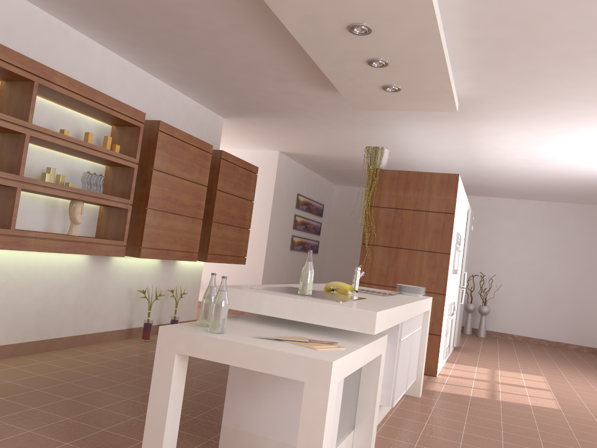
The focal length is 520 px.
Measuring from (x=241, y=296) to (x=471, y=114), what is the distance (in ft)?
10.7

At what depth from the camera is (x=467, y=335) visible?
349 inches

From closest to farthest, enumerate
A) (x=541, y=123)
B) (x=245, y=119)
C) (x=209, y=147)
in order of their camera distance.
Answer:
1. (x=541, y=123)
2. (x=209, y=147)
3. (x=245, y=119)

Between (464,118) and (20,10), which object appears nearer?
(20,10)

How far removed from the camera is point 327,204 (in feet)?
33.3

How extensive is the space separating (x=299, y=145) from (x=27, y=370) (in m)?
4.60

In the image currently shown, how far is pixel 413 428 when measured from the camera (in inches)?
130

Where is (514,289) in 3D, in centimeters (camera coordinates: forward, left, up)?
(917, -383, -116)

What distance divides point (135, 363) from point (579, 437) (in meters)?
3.28

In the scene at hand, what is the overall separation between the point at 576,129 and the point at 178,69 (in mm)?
3721

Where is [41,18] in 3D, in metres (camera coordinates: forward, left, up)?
(3.69, 1.84, 1.47)

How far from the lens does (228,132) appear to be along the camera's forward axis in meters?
6.88

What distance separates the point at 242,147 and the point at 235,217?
2.17m

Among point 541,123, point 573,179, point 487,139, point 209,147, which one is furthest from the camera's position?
point 573,179

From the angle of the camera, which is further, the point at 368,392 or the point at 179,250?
the point at 179,250

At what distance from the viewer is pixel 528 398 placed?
4.59m

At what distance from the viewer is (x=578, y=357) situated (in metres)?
7.92

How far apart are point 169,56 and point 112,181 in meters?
1.14

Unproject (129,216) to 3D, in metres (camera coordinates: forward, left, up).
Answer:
(4.22, 1.38, 0.06)

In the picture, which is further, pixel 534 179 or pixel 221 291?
pixel 534 179

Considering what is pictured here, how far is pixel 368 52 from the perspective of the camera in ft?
11.0

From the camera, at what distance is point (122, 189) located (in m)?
4.25

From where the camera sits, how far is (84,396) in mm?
3079
